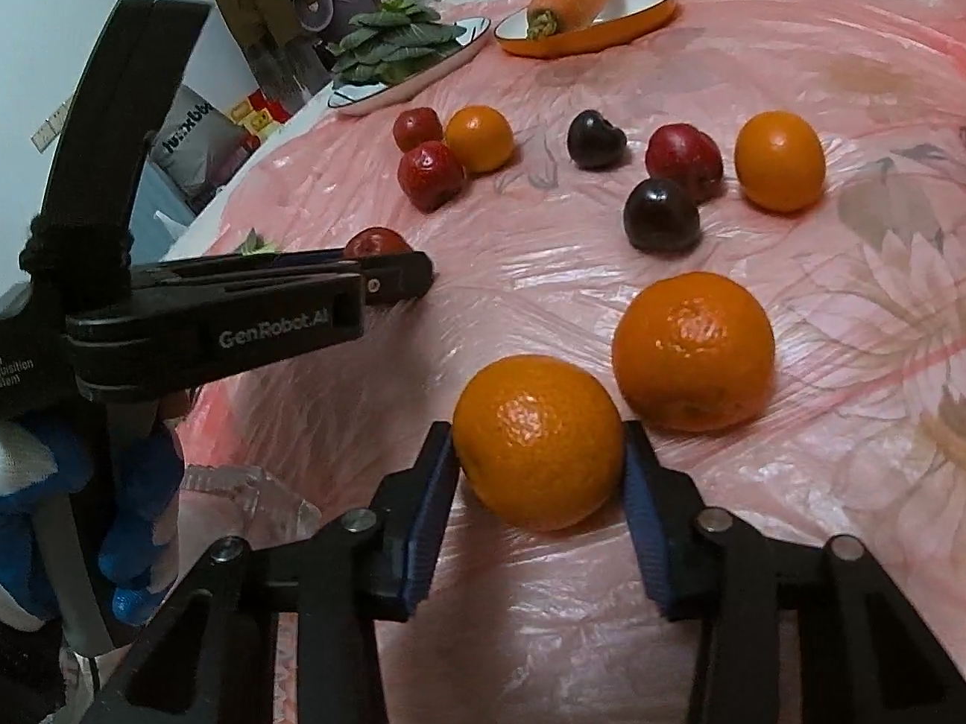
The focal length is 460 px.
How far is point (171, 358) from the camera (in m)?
0.074
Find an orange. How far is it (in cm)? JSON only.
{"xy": [691, 346], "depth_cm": 10.3}
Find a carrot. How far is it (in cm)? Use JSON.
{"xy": [563, 7], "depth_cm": 30.3}
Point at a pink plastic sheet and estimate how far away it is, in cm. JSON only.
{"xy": [903, 393], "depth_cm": 9.5}
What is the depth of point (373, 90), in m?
0.389
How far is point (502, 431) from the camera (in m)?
0.099
